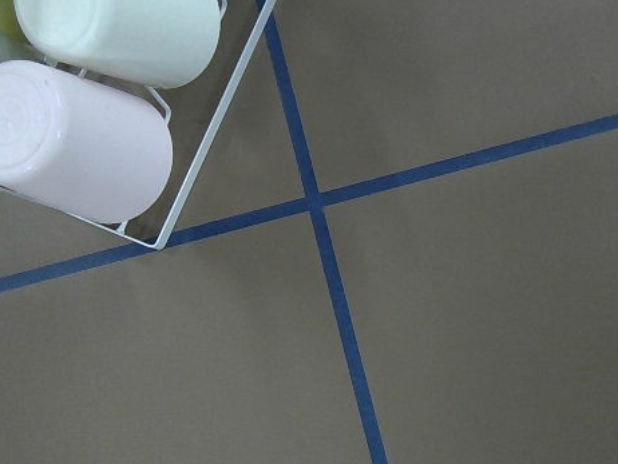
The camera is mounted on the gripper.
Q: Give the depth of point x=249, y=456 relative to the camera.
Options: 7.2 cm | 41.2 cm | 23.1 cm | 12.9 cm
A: 41.2 cm
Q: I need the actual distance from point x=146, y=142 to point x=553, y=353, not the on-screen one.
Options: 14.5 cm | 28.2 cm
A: 28.2 cm
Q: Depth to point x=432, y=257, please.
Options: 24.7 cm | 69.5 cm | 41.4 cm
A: 41.4 cm
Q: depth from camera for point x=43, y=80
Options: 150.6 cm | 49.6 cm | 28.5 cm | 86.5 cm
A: 28.5 cm
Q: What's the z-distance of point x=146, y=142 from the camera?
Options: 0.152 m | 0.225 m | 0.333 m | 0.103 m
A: 0.333 m
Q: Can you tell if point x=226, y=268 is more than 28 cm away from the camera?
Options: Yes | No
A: Yes
